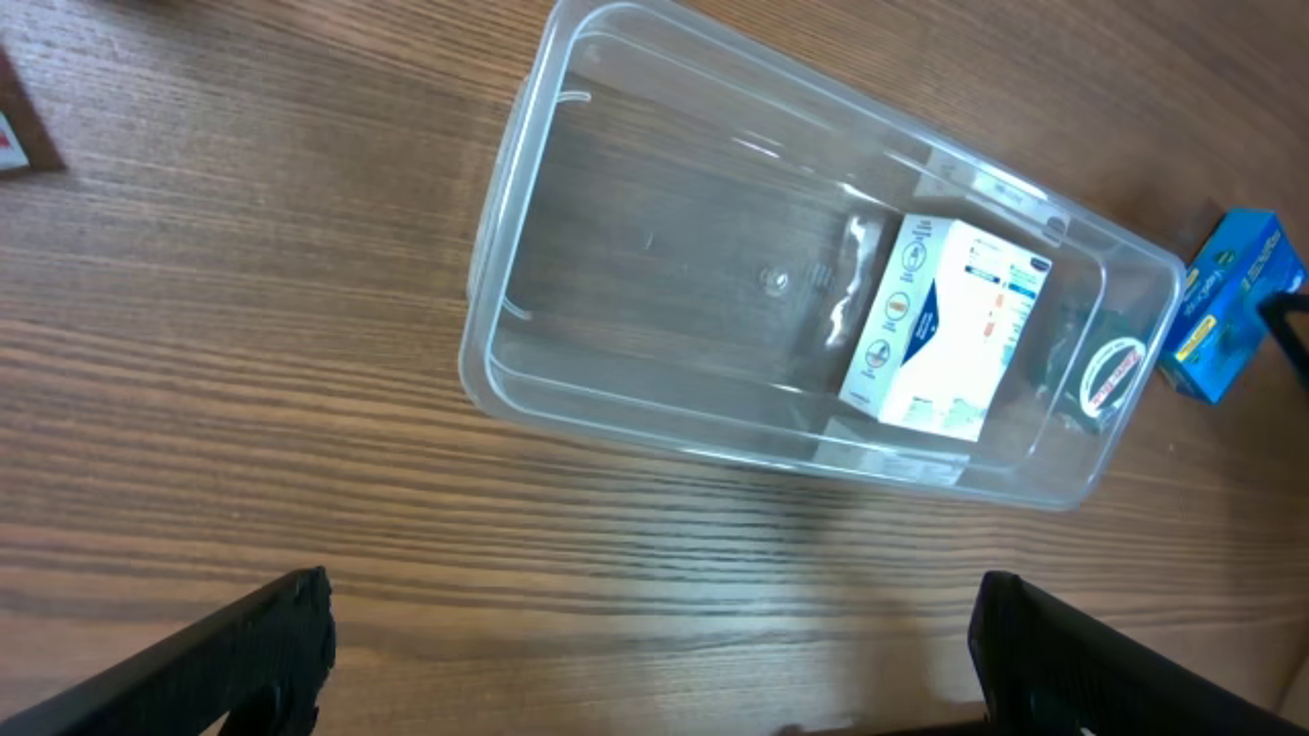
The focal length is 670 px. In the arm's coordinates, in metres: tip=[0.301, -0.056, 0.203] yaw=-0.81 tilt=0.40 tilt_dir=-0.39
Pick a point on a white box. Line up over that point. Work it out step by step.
White box: at (966, 279)
Going straight down, the gripper lands at: (476, 309)
Offset right in the picture ~ 0.232 m
Offset up in the picture ~ 0.009 m
Picture right, in the arm's axes = (cos(yaw), sin(yaw)) = (cos(-0.81), sin(-0.81)) = (0.689, -0.724)
Picture up, in the arm's axes = (-sin(yaw), cos(yaw)) = (0.724, 0.689)
Move = offset right * picture right + offset up * picture up = 0.232 * (0.689, -0.724) + 0.009 * (0.724, 0.689) = (0.166, -0.162) m
New position = tip + move = (0.301, -0.056) + (0.166, -0.162) = (0.467, -0.218) m
Length of the move = sqrt(0.166**2 + (-0.162)**2) = 0.232 m
Lined up before moving (within 0.02 m)? 0.232 >= 0.02, so no
